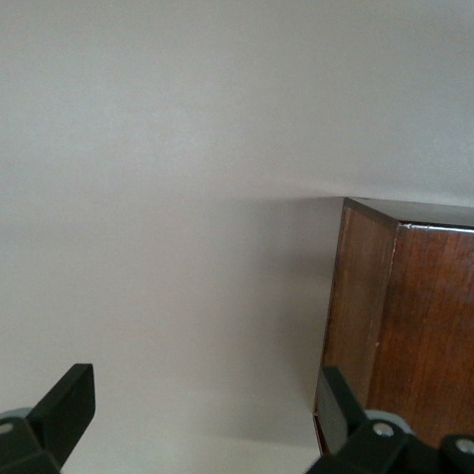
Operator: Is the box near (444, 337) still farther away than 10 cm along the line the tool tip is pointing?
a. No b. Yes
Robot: b.
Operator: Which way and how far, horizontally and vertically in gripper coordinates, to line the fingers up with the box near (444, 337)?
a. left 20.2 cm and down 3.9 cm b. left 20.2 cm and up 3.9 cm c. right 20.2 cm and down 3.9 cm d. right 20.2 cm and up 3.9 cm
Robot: c.
